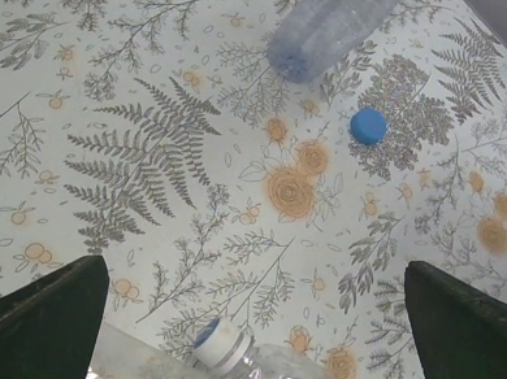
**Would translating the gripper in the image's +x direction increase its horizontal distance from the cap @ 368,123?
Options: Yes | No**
No

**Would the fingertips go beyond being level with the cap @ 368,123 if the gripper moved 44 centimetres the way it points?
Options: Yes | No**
Yes

